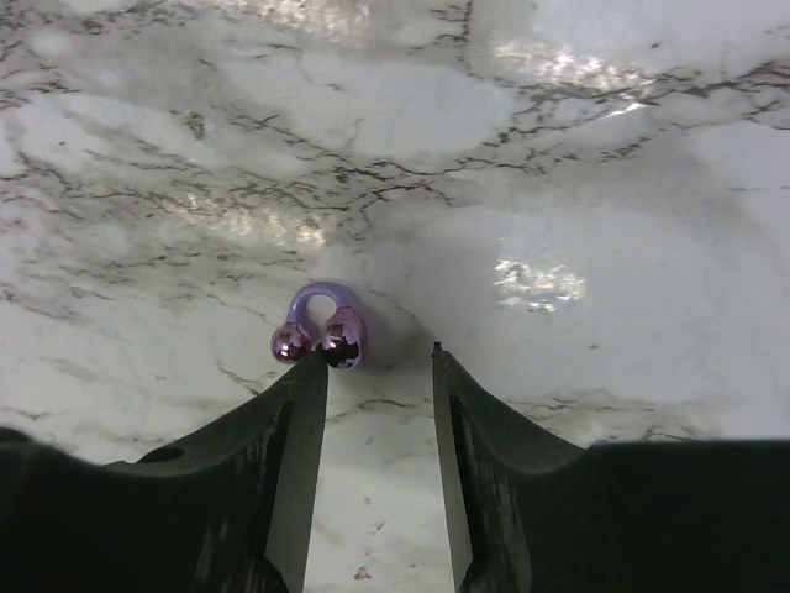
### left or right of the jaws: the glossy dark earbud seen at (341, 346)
Left.

